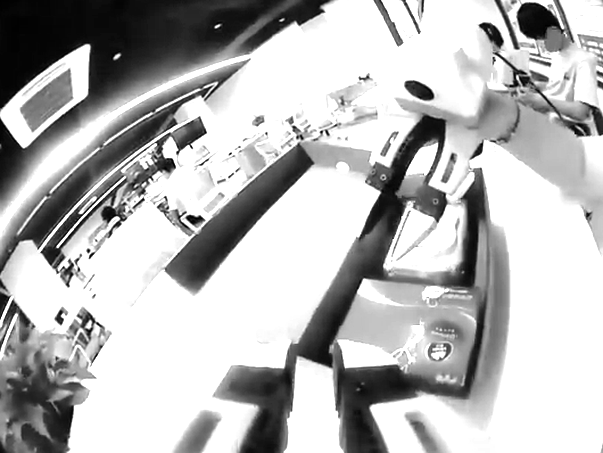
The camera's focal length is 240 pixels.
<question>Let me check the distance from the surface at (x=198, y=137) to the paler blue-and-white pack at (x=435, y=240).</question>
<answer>Somewhere around 3782 millimeters.</answer>
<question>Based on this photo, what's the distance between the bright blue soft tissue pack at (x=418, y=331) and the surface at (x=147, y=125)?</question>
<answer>Estimated: 6258 millimeters.</answer>
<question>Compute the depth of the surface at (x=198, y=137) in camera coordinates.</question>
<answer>Close to 3287 millimeters.</answer>
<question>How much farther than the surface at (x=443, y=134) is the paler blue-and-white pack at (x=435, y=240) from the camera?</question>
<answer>81 millimeters behind.</answer>
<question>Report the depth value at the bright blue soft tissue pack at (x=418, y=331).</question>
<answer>176 millimeters from the camera.</answer>
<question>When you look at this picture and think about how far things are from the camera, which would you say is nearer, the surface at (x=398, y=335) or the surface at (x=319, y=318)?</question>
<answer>The surface at (x=398, y=335), it seems.</answer>
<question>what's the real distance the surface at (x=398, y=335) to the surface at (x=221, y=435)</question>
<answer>Around 182 millimeters, point to point.</answer>
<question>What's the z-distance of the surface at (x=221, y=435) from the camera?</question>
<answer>Looks like 42 millimeters.</answer>
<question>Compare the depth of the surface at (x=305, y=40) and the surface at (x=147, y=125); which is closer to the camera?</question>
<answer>That would be the surface at (x=305, y=40).</answer>
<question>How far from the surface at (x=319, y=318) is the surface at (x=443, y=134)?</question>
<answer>My estimate is 201 millimeters.</answer>
